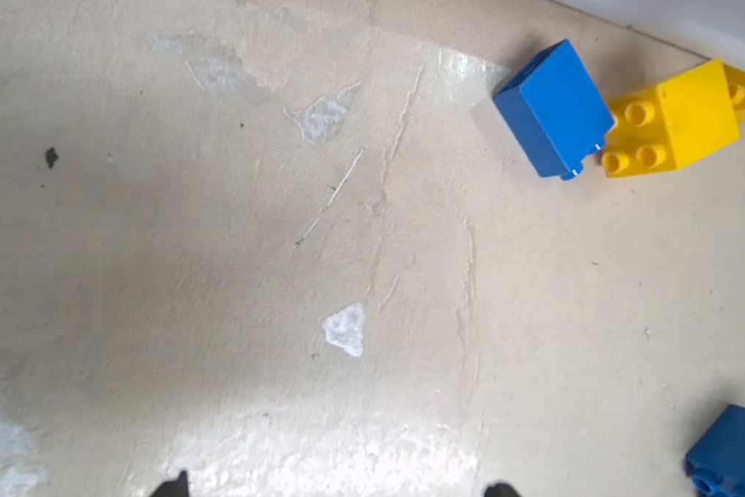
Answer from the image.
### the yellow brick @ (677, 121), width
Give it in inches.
Somewhere near 1.2 in.

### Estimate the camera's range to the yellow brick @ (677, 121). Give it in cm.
The camera is 18.7 cm from the yellow brick @ (677, 121).

